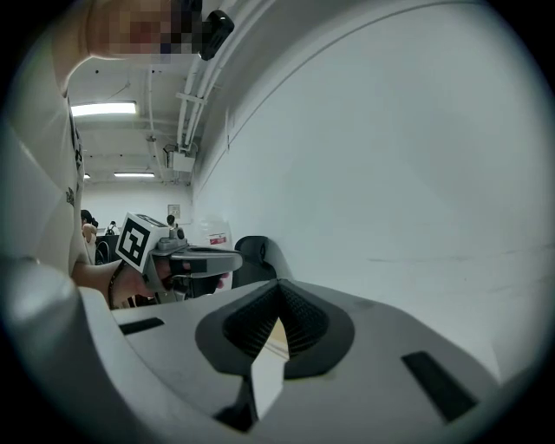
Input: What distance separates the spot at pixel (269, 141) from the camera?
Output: roughly 75.6cm
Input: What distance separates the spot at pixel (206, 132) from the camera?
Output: roughly 238.5cm
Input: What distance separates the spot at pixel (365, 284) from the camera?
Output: roughly 38.1cm
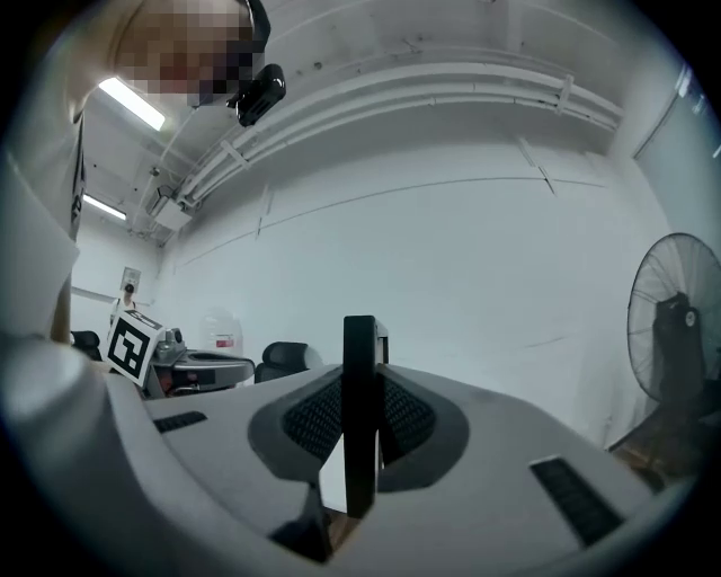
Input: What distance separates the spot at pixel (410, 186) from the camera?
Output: roughly 104.6cm
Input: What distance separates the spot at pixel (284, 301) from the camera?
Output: roughly 113.6cm
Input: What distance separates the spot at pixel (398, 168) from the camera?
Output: roughly 113.9cm
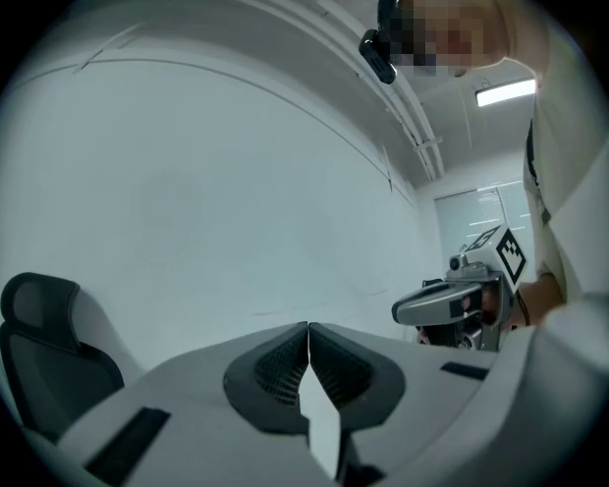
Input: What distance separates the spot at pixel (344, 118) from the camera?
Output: roughly 108.7cm
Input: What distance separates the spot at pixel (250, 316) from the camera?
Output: roughly 43.2cm
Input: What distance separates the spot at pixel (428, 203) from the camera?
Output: roughly 196.3cm
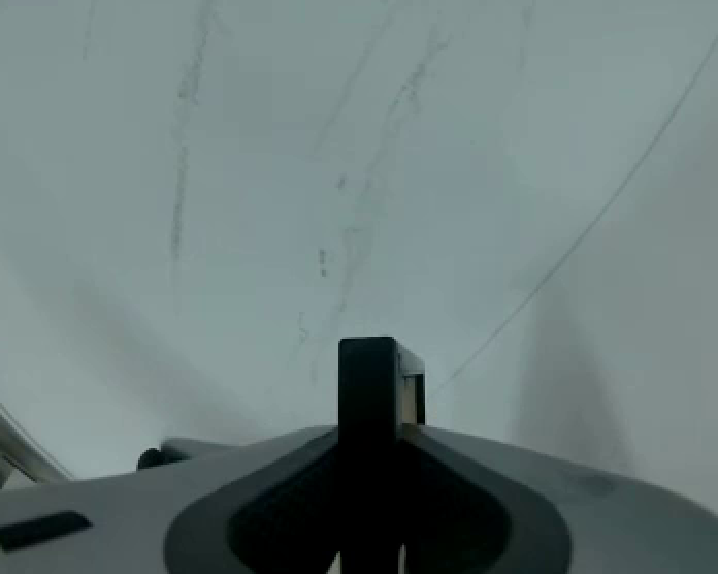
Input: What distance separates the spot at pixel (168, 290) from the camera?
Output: roughly 28.7cm
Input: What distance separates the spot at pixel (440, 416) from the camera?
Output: roughly 34.9cm
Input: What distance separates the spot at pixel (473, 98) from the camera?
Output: roughly 15.3cm
